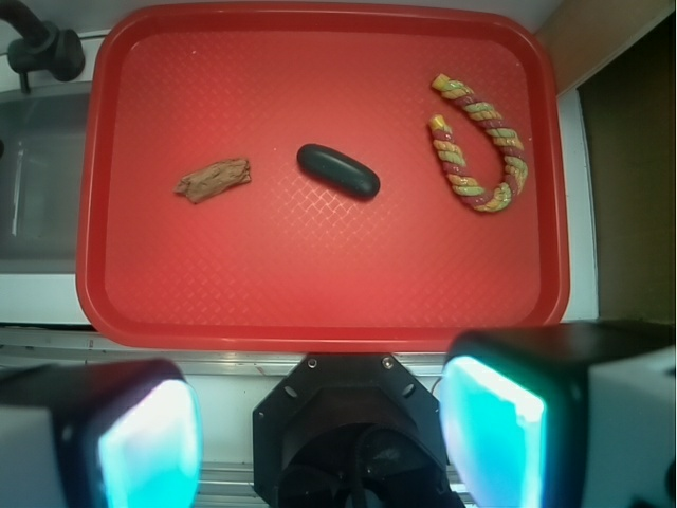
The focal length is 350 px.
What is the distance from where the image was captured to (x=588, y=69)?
0.870 feet

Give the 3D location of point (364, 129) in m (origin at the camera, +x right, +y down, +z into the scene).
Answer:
(0.037, -0.111, 0.298)

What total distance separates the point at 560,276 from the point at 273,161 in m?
0.259

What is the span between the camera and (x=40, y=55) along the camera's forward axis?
26.6 cm

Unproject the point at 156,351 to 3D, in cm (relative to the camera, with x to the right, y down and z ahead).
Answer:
(-13.6, 7.6, 28.2)

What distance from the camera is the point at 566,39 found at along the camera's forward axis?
28.0 centimetres

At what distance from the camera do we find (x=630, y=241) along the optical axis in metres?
0.275

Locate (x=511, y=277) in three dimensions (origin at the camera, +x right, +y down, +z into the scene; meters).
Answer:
(0.162, 0.016, 0.292)

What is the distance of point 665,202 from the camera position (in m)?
0.241

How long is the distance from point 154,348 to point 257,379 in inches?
3.35

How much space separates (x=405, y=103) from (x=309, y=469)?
292 mm

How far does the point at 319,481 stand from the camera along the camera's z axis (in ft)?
0.687

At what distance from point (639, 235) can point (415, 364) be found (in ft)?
0.708

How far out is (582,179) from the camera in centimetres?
31.1

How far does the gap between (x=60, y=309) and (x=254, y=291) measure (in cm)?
16.8

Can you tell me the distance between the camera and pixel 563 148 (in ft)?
1.024

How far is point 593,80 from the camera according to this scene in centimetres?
29.9

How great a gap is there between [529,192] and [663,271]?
0.121m
